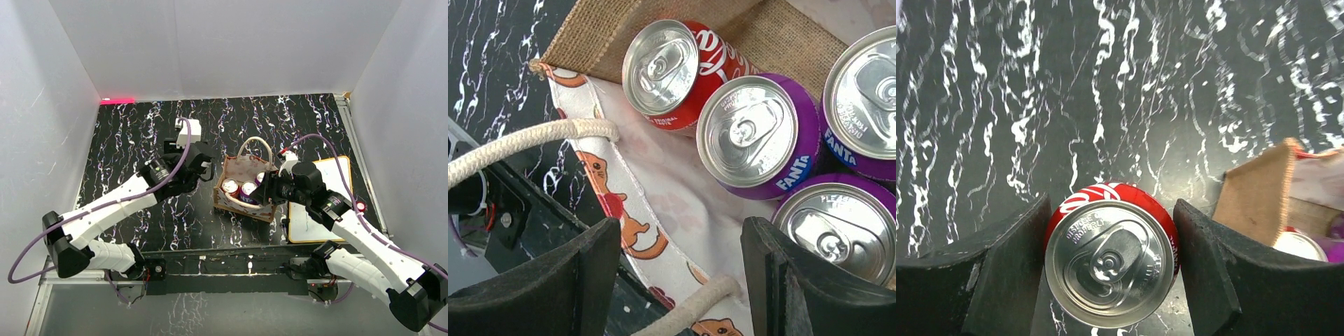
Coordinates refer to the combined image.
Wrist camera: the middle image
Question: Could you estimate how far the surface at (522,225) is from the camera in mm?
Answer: Close to 473 millimetres.

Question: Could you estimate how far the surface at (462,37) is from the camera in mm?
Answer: Close to 595 millimetres.

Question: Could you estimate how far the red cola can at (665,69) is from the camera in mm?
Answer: Close to 207 millimetres.

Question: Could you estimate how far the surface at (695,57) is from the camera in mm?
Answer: Close to 199 millimetres.

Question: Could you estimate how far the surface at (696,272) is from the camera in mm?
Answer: Close to 177 millimetres.

